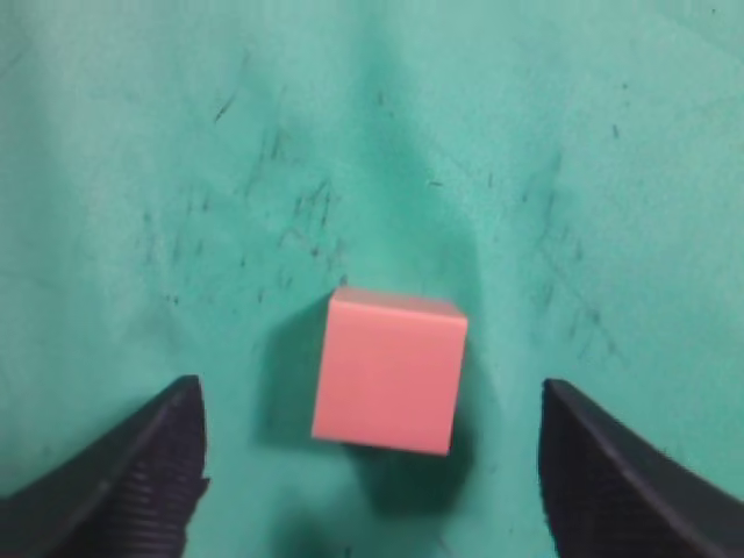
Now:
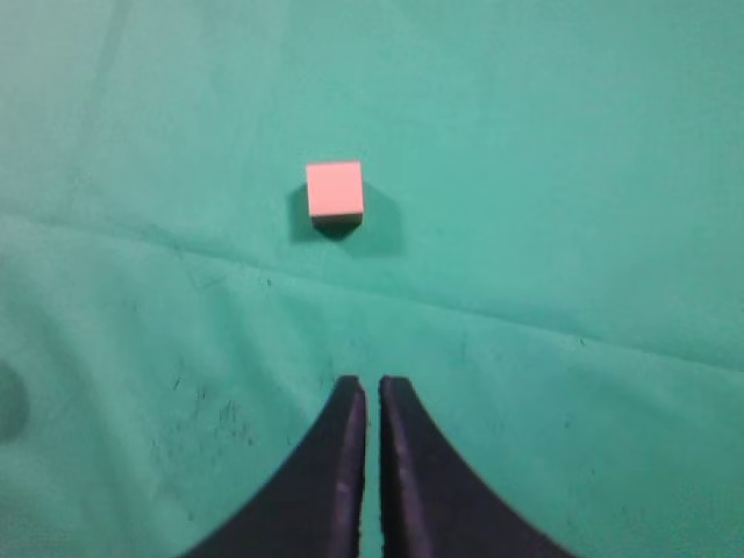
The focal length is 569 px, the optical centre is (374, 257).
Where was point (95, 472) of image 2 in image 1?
[14, 246]
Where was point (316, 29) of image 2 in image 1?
out of view
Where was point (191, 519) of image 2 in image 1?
hidden
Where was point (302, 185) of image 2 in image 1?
out of view
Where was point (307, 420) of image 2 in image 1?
[477, 270]
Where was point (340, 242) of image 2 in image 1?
out of view
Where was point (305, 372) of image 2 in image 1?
[499, 169]
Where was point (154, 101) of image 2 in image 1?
out of view
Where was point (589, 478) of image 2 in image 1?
out of view
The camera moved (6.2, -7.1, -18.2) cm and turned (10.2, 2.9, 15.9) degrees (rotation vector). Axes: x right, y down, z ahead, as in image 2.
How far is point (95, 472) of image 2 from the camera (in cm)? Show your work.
Match in image 1: (14, 246)
Lens distortion: small
Corrected for the turn = (14, 246) rotated by (-10.2, -2.9, -15.9) degrees = (-13, 459)
Disparity in x = -13 - 95 = -108 px
Pixels from centre = -13 - 374 = -387 px
Depth = (focal length · move right - pixels from centre · move ahead) / disparity = (569 · 6.2 - (-387) · (-18.2)) / (-108) = (3527.8 - 7043.4) / (-108) = -3515.6 / (-108) = 32.6 cm
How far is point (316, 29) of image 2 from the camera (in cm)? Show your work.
Match in image 1: out of view, so can't triangulate
Estimated depth ≈ 36.8 cm
